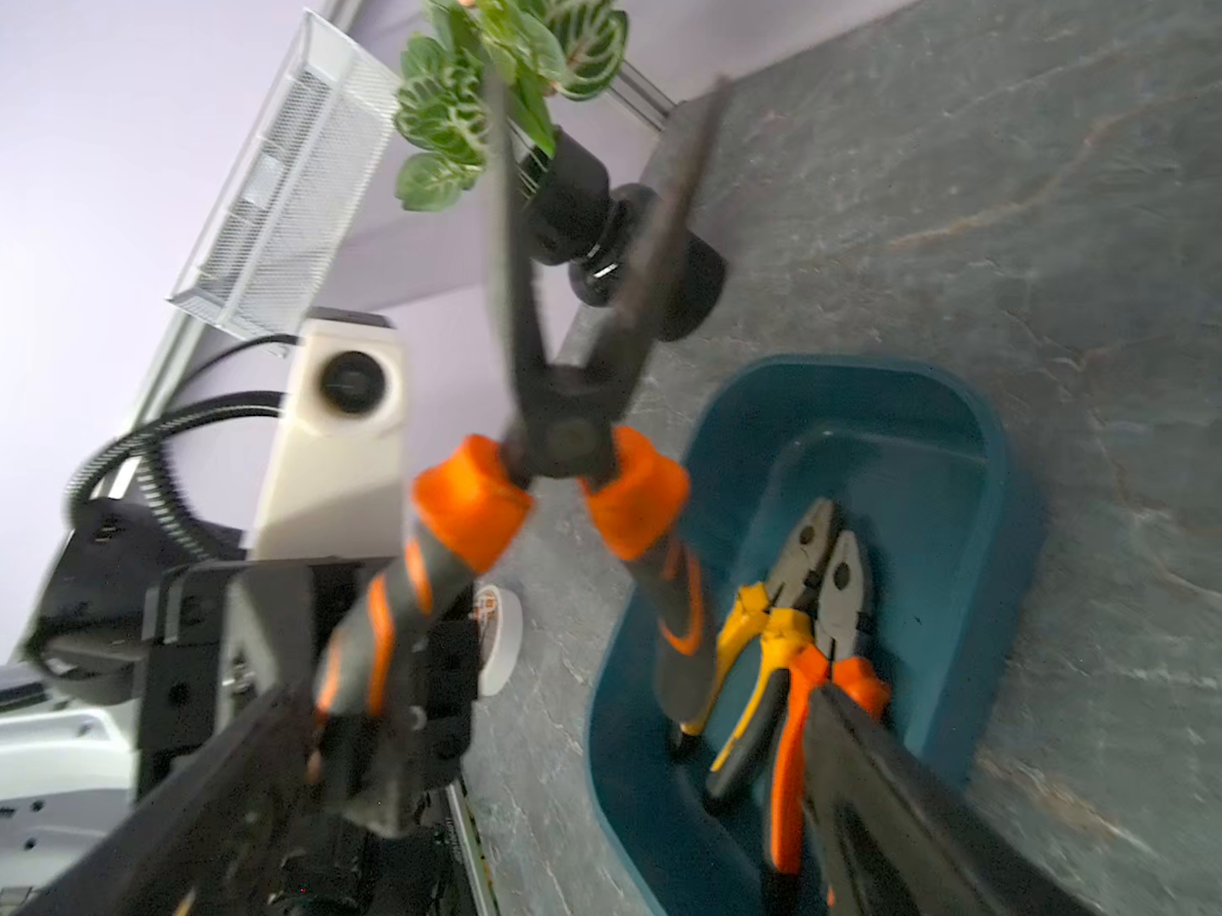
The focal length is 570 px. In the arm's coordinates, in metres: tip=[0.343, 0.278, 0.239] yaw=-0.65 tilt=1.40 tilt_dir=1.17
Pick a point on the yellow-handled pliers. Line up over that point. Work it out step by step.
Yellow-handled pliers: pixel (773, 634)
Going straight down, the gripper lands at: (1122, 881)
Offset right in the picture ≈ -0.081 m
Offset up in the picture ≈ 0.100 m
Picture right, in the arm's axes = (cos(yaw), sin(yaw)) = (cos(-0.65), sin(-0.65)) = (0.796, -0.605)
Picture up, in the arm's axes = (-sin(yaw), cos(yaw)) = (0.605, 0.796)
Move = offset right × picture right + offset up × picture up = -0.081 × (0.796, -0.605) + 0.100 × (0.605, 0.796) = (-0.004, 0.129) m
New position = tip + move = (0.343, 0.278) + (-0.004, 0.129) = (0.339, 0.407) m
Length of the move = √((-0.004)² + 0.129²) = 0.129 m
Lined up before moving (within 0.02 m)? 0.129 ≥ 0.02, so no
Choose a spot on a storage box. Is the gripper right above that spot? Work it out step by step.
Storage box: pixel (953, 439)
Going straight down, the gripper lands at: (1122, 881)
Offset right in the picture ≈ 0.031 m (measured in the arm's xy plane; from this camera angle, the point appears left of the landing spot)
Offset up in the picture ≈ 0.149 m
Picture right, in the arm's axes = (cos(yaw), sin(yaw)) = (cos(-0.65), sin(-0.65)) = (0.796, -0.605)
Picture up, in the arm's axes = (-sin(yaw), cos(yaw)) = (0.605, 0.796)
Move = offset right × picture right + offset up × picture up = 0.031 × (0.796, -0.605) + 0.149 × (0.605, 0.796) = (0.115, 0.100) m
New position = tip + move = (0.343, 0.278) + (0.115, 0.100) = (0.458, 0.378) m
Length of the move = √(0.115² + 0.100²) = 0.152 m
Lined up (within 0.02 m)? 0.152 ≥ 0.02, so no
